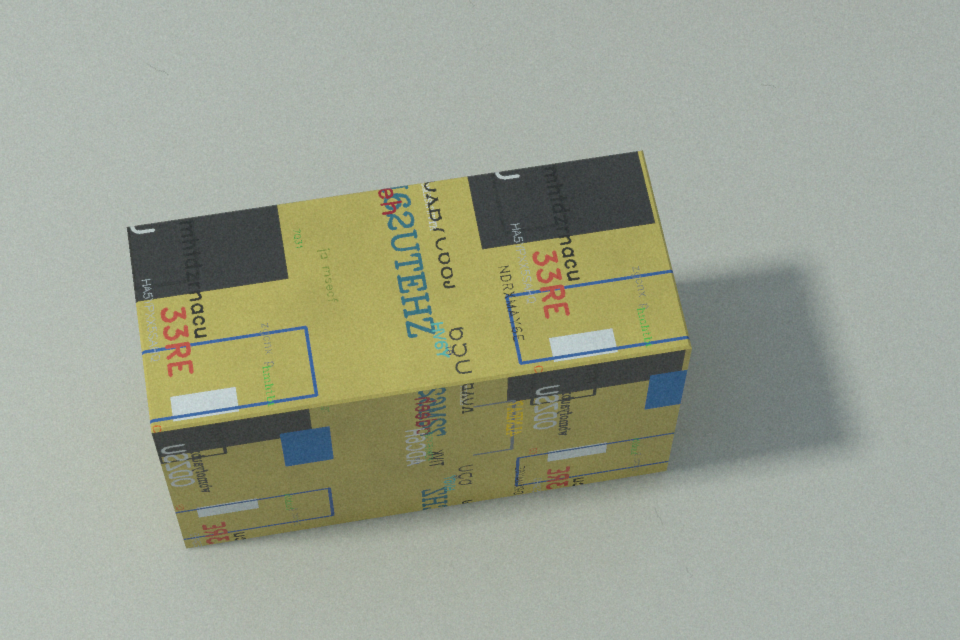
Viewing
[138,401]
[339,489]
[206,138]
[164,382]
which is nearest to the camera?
[164,382]

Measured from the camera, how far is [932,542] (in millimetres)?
706

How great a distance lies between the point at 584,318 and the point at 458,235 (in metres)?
0.046

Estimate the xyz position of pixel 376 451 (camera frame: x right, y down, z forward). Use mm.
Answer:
(-31, 39, 661)

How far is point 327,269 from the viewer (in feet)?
2.122

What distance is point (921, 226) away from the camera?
0.759 meters

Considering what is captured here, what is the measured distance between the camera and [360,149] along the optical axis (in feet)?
2.531

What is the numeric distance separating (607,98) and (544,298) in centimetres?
15.9

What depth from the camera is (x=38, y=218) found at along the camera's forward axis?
0.758 m

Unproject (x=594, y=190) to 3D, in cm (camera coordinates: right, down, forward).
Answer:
(3.4, -3.9, 66.0)

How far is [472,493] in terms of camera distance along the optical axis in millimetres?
703

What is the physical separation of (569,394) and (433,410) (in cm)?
4.1

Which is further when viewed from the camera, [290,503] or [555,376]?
[290,503]

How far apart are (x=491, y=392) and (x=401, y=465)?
0.050 m

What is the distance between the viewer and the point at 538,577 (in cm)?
69.9

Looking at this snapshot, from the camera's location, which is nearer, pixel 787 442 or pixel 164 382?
pixel 164 382

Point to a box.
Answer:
(409,347)

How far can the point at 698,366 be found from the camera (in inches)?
28.89
